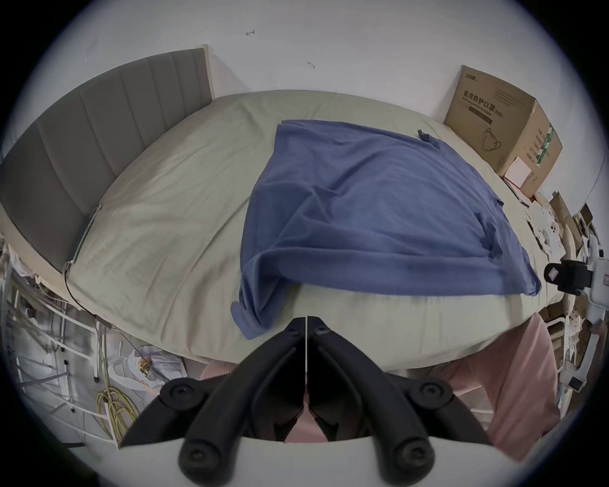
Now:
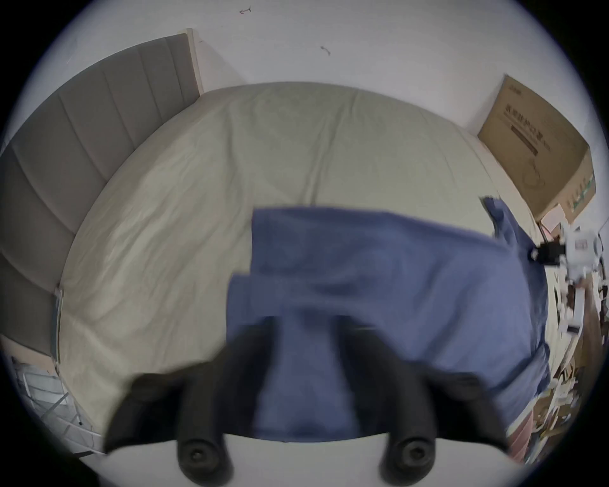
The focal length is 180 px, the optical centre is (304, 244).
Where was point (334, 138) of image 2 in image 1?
[315, 115]
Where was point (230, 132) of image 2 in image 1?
[249, 114]
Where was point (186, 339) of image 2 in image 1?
[230, 179]
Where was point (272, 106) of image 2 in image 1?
[274, 102]
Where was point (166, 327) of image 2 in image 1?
[216, 178]
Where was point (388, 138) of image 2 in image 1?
[352, 115]
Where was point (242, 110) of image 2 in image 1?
[253, 105]
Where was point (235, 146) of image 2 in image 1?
[254, 119]
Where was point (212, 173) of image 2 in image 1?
[242, 129]
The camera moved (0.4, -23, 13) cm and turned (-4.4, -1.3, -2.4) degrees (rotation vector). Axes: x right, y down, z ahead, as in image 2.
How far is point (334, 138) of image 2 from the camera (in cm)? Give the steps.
In image 1: (315, 115)
Lens distortion: too large to triangulate
Depth ≈ 30.7 cm
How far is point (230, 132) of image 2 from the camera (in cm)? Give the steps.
In image 1: (249, 114)
Lens distortion: too large to triangulate
Depth ≈ 31.6 cm
